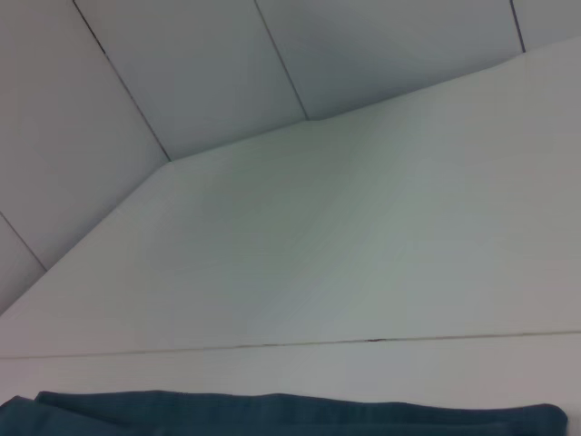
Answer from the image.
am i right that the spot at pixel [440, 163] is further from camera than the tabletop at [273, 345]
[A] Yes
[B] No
A
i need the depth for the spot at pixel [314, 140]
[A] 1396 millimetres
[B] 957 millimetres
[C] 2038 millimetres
B
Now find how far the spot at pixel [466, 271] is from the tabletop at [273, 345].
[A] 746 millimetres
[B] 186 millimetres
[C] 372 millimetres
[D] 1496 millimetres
B
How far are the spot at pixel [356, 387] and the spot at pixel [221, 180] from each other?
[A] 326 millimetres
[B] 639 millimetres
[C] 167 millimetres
B
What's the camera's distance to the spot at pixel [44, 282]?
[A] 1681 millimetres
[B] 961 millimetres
B
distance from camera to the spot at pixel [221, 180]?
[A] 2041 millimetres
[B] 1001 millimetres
B
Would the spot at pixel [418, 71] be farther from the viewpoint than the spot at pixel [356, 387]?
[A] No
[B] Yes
B
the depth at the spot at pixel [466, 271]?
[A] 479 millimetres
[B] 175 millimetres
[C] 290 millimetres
A
